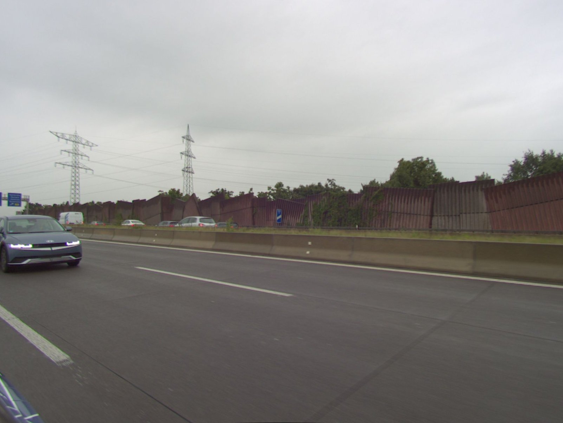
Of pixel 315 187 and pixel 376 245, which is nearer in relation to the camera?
pixel 376 245

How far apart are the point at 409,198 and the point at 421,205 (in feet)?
3.91

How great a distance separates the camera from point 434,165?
40903 millimetres

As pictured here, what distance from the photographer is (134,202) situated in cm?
6627

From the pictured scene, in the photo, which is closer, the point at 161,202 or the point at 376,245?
the point at 376,245

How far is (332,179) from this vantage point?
4693 cm

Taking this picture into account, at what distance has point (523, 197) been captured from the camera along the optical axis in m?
25.9

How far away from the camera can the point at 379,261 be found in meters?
10.4

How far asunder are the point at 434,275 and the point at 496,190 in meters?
22.5

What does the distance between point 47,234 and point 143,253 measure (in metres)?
3.69

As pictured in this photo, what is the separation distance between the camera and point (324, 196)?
37294 millimetres

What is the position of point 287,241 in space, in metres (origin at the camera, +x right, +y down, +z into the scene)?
(0.22, 1.07, 13.05)

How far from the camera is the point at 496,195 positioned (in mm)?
26963

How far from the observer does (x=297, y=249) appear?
12.6 meters

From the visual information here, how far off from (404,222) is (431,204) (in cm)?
278

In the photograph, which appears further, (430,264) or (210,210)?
(210,210)

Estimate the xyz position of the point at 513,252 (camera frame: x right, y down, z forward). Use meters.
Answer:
(5.53, 0.94, 8.36)

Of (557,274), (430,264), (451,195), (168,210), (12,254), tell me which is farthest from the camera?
(168,210)

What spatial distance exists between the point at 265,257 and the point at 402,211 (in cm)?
2233

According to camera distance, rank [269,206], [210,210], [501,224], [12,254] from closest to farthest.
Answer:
[12,254] → [501,224] → [269,206] → [210,210]

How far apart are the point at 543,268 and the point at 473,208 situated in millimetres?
22441

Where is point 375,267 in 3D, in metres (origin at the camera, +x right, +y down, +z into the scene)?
(2.68, 1.55, 10.02)

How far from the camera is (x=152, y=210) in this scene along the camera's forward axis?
200 feet
